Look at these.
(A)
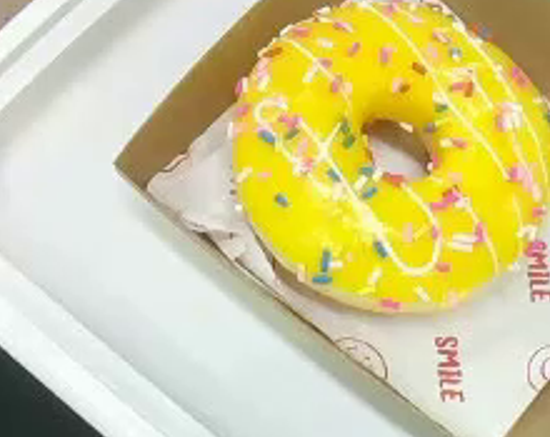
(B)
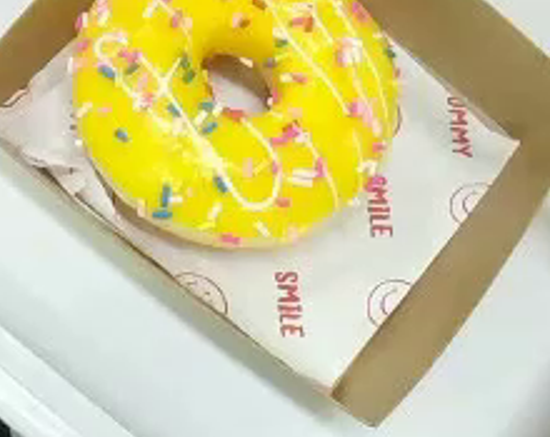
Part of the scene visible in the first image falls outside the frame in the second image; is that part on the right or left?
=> left
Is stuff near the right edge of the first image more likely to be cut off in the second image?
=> no
